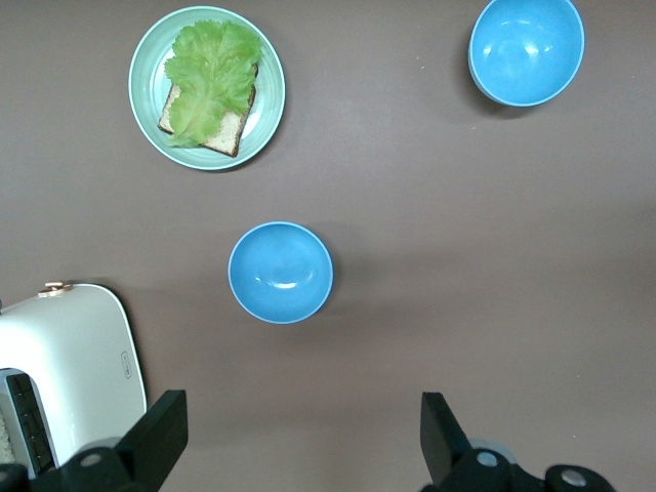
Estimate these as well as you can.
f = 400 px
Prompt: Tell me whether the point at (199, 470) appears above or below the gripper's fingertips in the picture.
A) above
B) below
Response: B

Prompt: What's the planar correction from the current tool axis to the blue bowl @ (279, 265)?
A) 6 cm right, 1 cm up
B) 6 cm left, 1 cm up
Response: B

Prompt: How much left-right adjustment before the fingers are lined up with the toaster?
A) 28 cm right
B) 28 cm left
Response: B

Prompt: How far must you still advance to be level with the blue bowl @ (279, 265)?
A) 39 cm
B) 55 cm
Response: A

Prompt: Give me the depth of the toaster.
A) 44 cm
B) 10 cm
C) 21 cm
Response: A

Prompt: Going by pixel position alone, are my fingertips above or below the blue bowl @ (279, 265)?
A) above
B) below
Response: B

